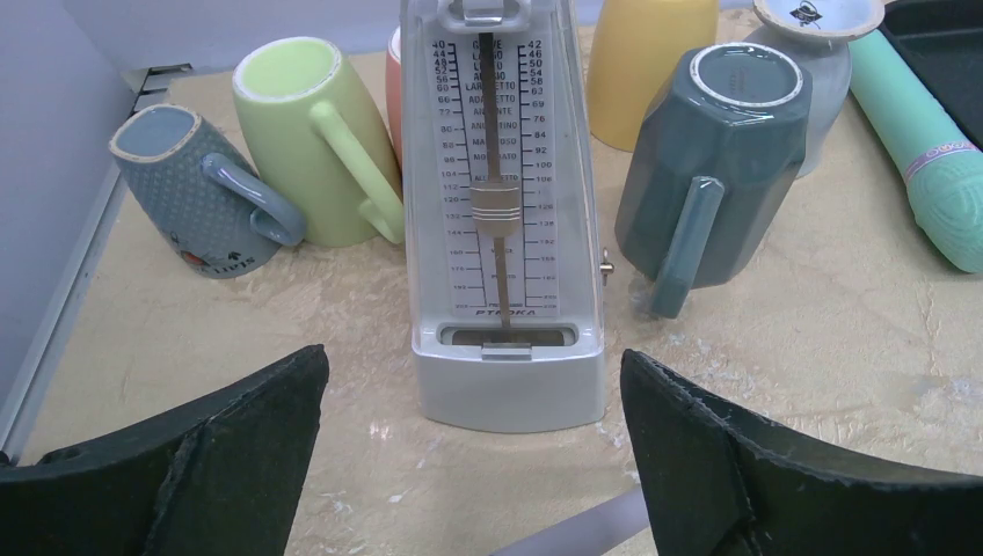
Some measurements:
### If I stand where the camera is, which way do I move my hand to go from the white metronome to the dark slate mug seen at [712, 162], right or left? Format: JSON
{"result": "right"}

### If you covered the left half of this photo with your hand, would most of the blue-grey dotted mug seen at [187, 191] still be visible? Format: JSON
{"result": "no"}

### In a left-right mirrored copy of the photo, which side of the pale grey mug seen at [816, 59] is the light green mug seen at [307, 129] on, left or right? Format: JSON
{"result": "right"}

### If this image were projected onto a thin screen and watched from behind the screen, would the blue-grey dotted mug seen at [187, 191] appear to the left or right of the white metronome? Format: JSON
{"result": "right"}

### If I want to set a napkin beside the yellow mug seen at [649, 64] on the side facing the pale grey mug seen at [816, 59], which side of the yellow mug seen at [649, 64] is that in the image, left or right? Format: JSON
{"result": "right"}

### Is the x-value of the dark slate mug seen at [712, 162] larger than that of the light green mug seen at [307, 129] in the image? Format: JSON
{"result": "yes"}

